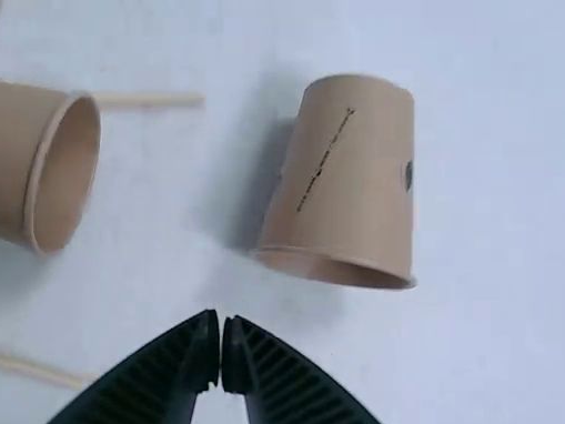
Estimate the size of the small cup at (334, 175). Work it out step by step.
True size ≈ 9.5 cm
Opposite edges: (334, 76), (334, 283)
Size in the image = 283 − 76 = 207 px
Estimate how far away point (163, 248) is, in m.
0.254
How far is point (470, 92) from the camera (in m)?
0.281
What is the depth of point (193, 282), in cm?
25.7
